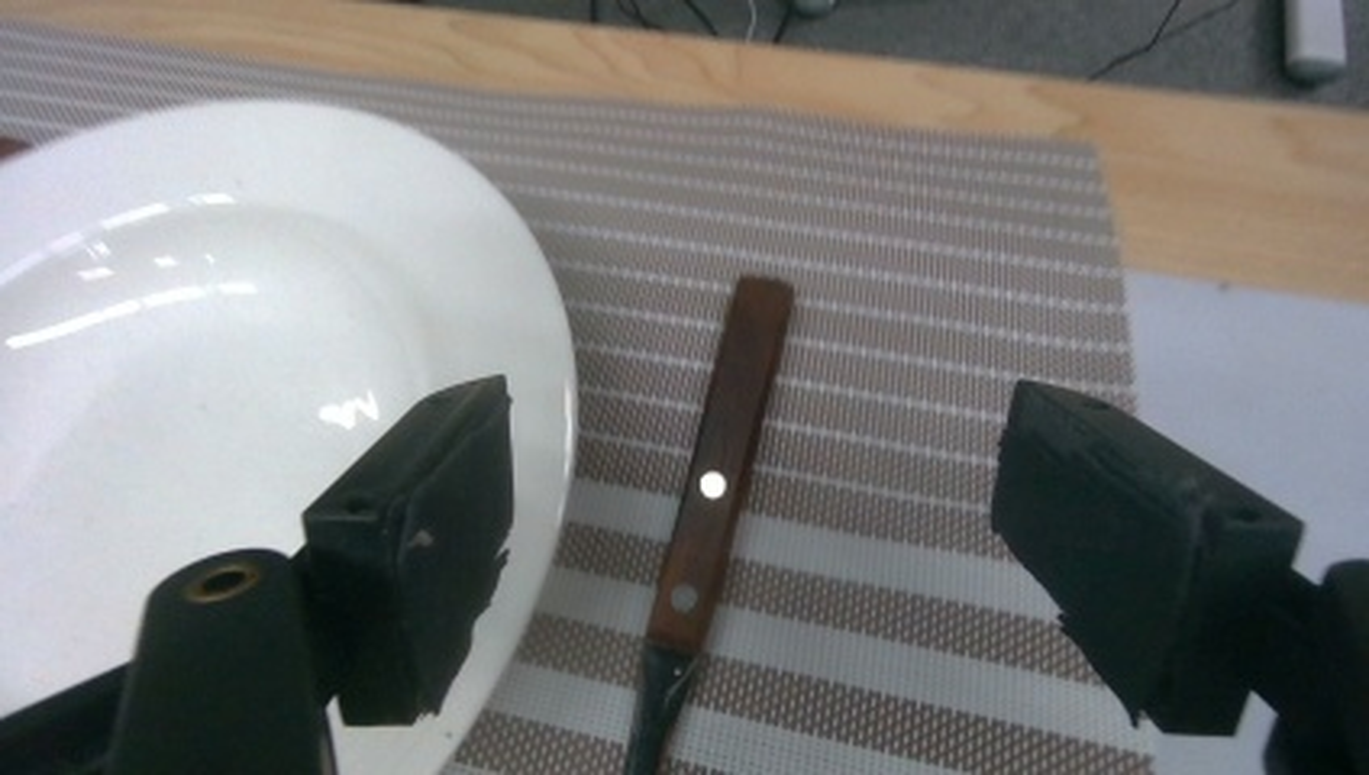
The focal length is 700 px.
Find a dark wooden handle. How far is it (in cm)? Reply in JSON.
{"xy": [763, 298], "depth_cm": 18.9}
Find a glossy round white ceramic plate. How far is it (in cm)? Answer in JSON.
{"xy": [272, 269], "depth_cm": 19.7}
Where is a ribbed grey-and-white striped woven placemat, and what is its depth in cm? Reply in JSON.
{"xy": [895, 666], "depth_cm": 15.4}
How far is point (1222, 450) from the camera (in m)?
0.171
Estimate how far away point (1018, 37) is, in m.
1.116
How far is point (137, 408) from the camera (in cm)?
19.1
